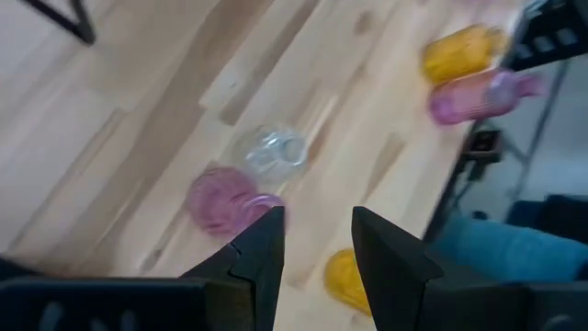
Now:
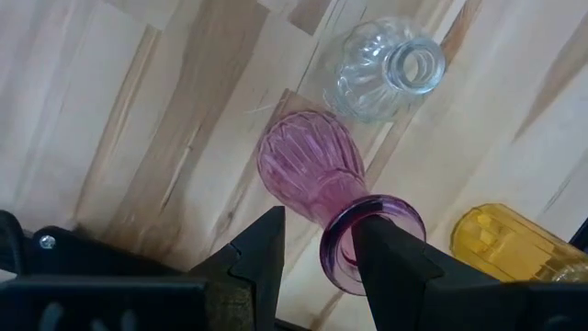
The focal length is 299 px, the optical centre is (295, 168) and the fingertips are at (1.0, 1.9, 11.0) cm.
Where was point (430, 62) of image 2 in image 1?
[300, 148]
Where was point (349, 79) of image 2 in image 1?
[255, 155]
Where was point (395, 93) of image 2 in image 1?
[282, 164]
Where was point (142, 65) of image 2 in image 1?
[106, 134]
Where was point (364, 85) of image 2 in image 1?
[264, 159]
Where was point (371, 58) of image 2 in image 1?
[268, 144]
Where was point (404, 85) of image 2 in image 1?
[286, 160]
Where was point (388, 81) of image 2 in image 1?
[277, 157]
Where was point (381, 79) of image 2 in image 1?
[274, 156]
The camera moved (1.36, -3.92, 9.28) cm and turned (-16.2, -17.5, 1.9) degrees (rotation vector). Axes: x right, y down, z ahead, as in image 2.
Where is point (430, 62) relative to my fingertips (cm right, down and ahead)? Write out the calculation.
Same point in image 1: (300, 148)
Lens distortion: small, but there's too little parallax to triangulate reliably
Estimated depth ~ 15.1 cm
Right of the camera = (x - centre x) * depth / focal length = (430 - 295) * 15.1 / 299 = 6.8 cm
Down from the camera = (y - centre y) * depth / focal length = (62 - 168) * 15.1 / 299 = -5.4 cm
From the fingertips = (right, down, depth) - fingertips = (6.8, -5.4, 15.1) - (1.0, 1.9, 11.0) = (5.8, -7.3, 4.1) cm
Would closing now pinch that exact spot? no
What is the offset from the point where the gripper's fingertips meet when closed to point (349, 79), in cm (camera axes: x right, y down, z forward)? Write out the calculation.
Same point in image 1: (255, 155)
Lens distortion: small
With the camera's turn undone = (255, 155) rotated by (16.2, 17.5, -1.9) degrees = (346, 66)
Shift in y = 66 - 79 = -13 px
Pixels from centre = 66 - 168 = -102 px
Depth = (focal length * move down - pixels from centre * move ahead) / shift = (299 * (-3.92) - (-102) * 9.28) / (-13) = (-1172.08 - (-946.56)) / (-13) = -225.52 / (-13) = 17.3 cm
Right of the camera = (x - centre x) * depth / focal length = (349 - 295) * 17.3 / 299 = 3.1 cm
Down from the camera = (y - centre y) * depth / focal length = (79 - 168) * 17.3 / 299 = -5.1 cm
From the fingertips = (right, down, depth) - fingertips = (3.1, -5.1, 17.3) - (1.0, 1.9, 11.0) = (2.1, -7.0, 6.3) cm
Would closing now pinch that exact spot? no
